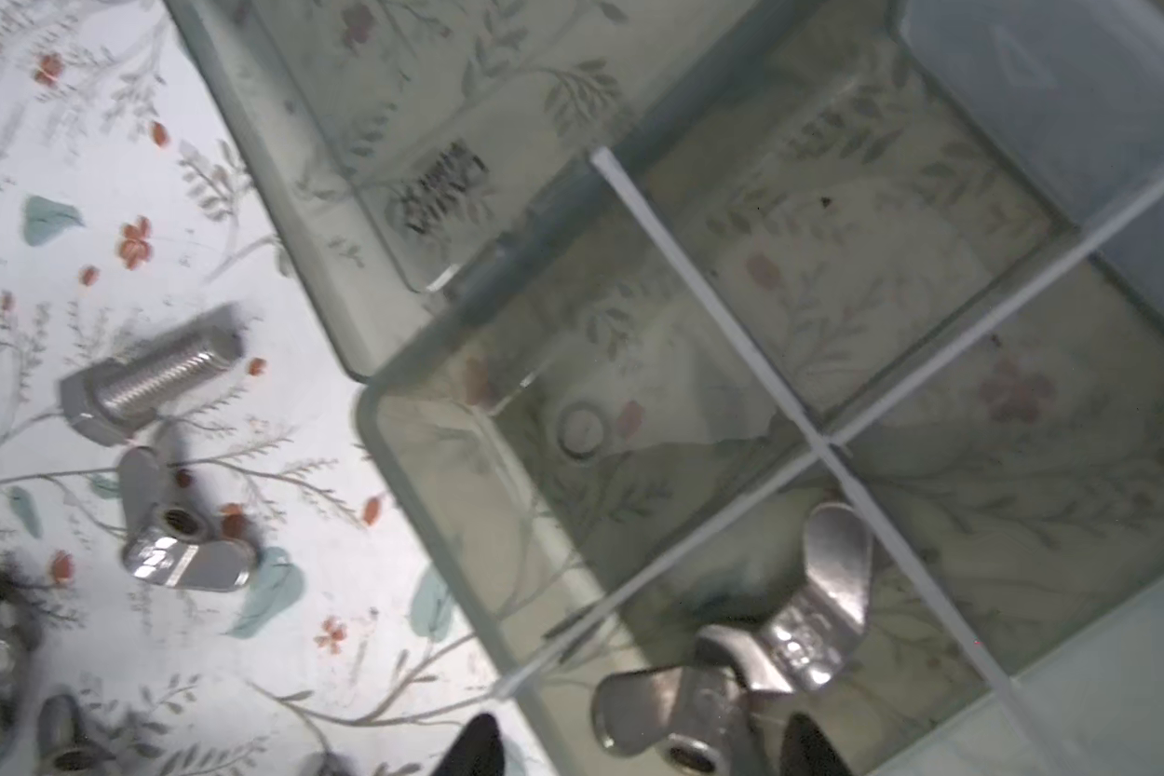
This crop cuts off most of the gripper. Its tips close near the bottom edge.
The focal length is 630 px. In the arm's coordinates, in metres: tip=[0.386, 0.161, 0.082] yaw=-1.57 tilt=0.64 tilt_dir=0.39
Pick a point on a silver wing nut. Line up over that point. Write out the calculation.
Silver wing nut: at (746, 668)
Where the gripper would land: (686, 669)
Offset right in the picture ≈ 0.011 m
Offset up in the picture ≈ -0.002 m
Picture right, in the arm's axes = (cos(yaw), sin(yaw)) = (cos(-1.57), sin(-1.57)) = (0.001, -1.000)
Picture up, in the arm's axes = (-sin(yaw), cos(yaw)) = (1.000, 0.001)
Move = offset right * picture right + offset up * picture up = 0.011 * (0.001, -1.000) + (-0.002) * (1.000, 0.001) = (-0.002, -0.011) m
New position = tip + move = (0.386, 0.161) + (-0.002, -0.011) = (0.384, 0.150) m
Distance to move = sqrt((-0.002)^2 + (-0.011)^2) = 0.011 m
Lined up before the move (within 0.02 m)? 0.011 < 0.02, so yes
